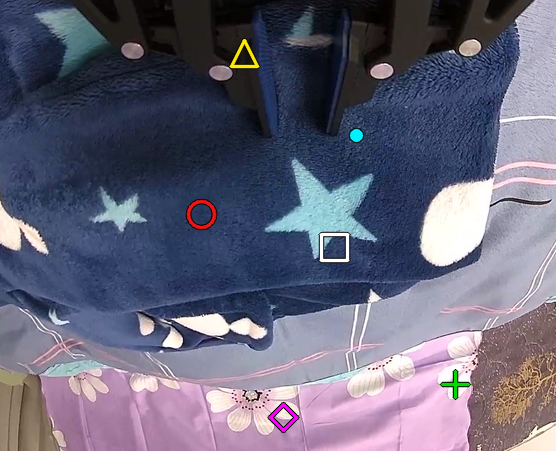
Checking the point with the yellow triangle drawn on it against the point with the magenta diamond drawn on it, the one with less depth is the point with the yellow triangle drawn on it.
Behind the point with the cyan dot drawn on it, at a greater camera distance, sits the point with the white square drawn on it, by 3.9 centimeters.
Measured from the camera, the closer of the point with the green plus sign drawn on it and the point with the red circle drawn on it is the point with the red circle drawn on it.
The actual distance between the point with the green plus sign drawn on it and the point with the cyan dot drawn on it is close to 80.9 centimeters.
